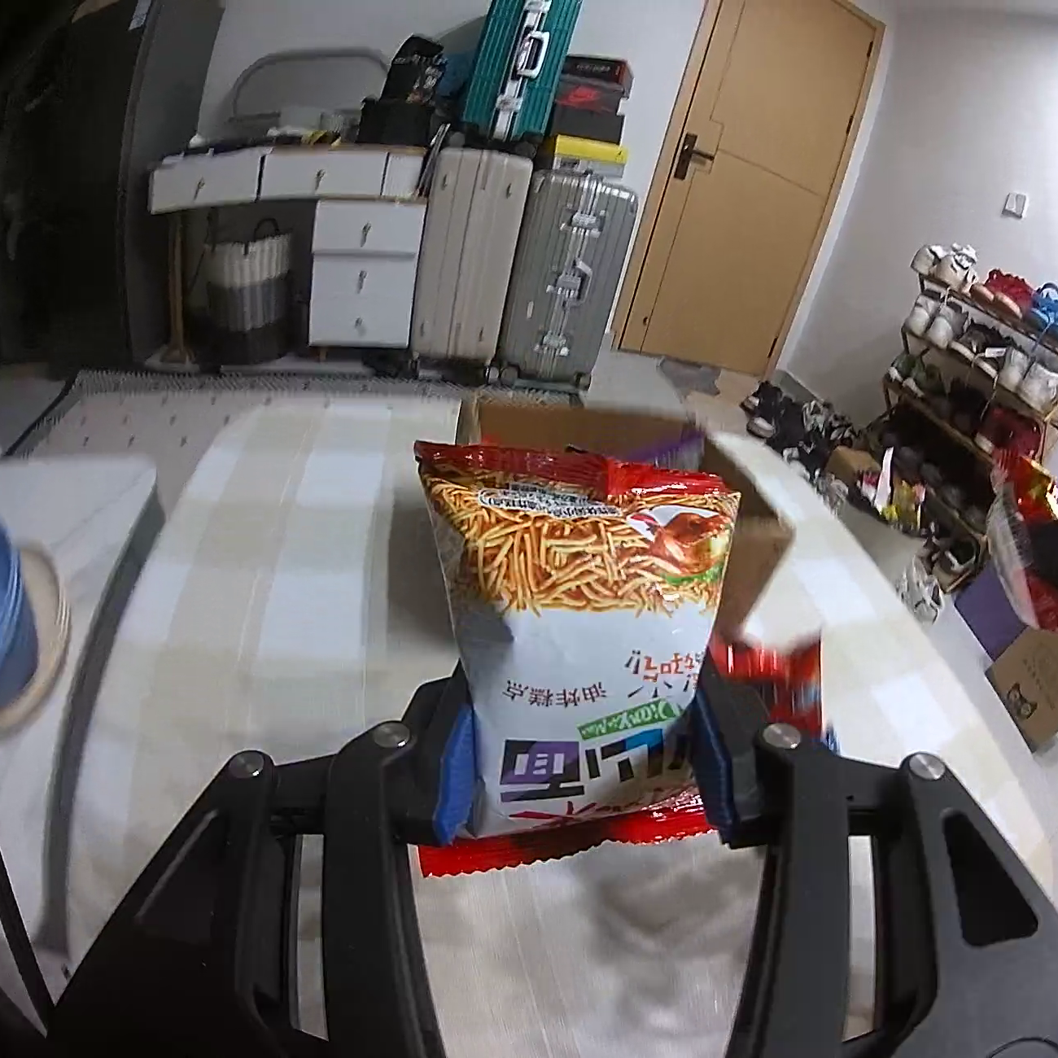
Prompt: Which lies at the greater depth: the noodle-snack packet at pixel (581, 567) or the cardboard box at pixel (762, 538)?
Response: cardboard box

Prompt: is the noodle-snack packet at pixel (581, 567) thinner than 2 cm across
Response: No

